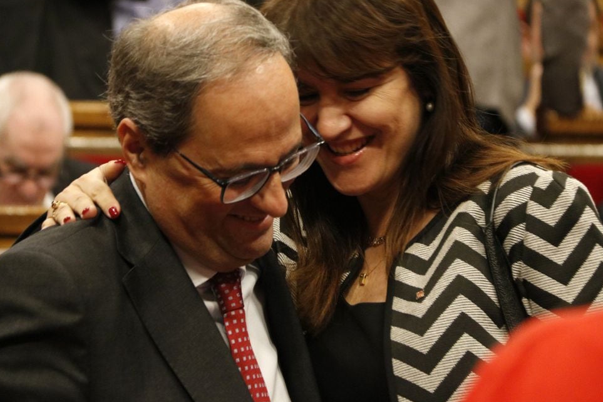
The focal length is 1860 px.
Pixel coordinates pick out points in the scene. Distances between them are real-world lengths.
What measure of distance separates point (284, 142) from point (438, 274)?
49cm

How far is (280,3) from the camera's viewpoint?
11.8ft

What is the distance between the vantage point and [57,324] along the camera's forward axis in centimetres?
264

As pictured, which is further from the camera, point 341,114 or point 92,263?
point 341,114

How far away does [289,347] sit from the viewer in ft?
11.1

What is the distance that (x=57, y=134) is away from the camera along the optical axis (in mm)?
7462

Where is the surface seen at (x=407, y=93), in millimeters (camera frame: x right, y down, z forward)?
(204, -205, 3555)

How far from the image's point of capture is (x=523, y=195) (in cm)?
323

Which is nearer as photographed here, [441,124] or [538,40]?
[441,124]

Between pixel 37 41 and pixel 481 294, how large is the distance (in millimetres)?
5141

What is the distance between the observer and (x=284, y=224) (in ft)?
12.9

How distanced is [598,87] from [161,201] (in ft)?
27.2

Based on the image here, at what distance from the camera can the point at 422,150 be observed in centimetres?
356

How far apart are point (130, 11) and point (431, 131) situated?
5029mm

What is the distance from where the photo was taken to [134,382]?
280 cm

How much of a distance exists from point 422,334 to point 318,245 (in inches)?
21.4

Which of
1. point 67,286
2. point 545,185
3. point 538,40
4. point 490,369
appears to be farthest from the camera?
point 538,40

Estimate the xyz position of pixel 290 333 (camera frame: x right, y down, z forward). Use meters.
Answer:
(-0.02, 0.24, 3.41)

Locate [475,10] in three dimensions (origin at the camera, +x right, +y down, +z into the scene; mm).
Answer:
(607, -665, 6480)

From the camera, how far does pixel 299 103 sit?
3.40 meters

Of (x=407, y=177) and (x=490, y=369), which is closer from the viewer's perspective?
(x=490, y=369)

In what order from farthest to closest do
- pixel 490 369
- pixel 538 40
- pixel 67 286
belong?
1. pixel 538 40
2. pixel 67 286
3. pixel 490 369

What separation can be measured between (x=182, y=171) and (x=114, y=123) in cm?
19
